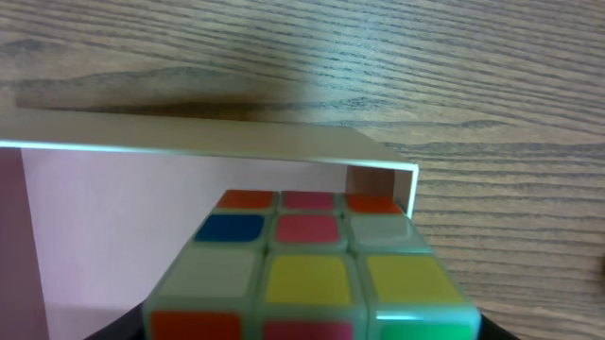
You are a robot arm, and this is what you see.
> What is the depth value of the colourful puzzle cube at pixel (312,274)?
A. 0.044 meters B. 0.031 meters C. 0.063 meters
C. 0.063 meters
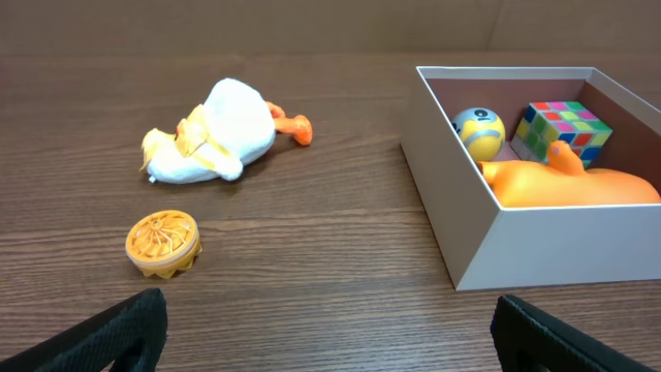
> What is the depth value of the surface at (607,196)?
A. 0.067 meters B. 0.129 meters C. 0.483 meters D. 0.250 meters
D. 0.250 meters
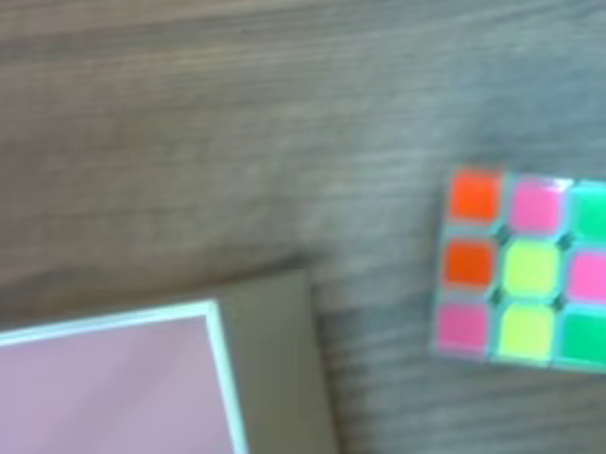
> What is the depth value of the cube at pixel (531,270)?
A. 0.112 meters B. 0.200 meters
B. 0.200 meters
